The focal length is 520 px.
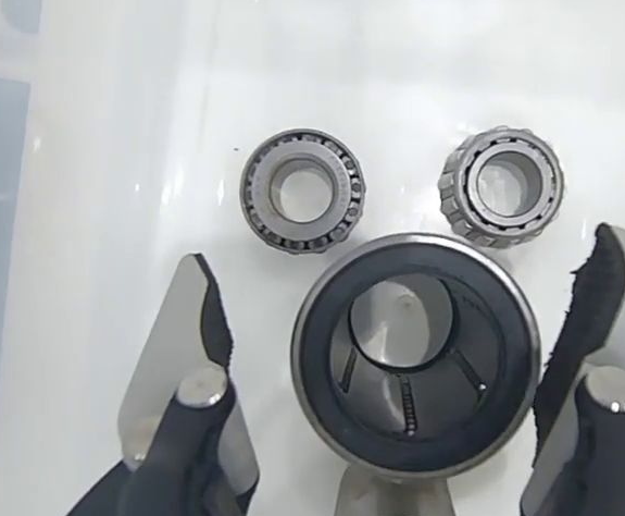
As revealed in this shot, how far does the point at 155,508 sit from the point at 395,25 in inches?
6.07

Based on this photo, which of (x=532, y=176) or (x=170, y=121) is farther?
(x=170, y=121)

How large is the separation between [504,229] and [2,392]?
17.9 cm

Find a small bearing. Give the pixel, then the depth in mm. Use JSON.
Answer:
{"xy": [302, 191], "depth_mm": 167}

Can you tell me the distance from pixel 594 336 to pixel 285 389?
11.4 centimetres

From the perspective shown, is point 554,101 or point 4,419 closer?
point 554,101

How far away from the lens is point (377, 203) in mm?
172

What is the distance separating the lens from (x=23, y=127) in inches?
7.41

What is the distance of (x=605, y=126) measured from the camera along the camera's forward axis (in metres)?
0.159

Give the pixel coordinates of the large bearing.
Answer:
(414,365)

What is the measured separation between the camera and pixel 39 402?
191 millimetres

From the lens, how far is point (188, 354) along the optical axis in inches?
3.82

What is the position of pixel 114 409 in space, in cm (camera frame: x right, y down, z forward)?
(-6.8, 5.2, 18.7)

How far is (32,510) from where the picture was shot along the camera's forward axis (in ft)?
0.631

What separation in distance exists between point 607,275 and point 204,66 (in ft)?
0.471

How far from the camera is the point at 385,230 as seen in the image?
0.561 feet

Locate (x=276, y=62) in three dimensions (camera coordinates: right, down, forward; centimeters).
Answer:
(-1.3, -6.5, 17.6)

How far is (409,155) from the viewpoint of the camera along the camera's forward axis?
17.0 cm
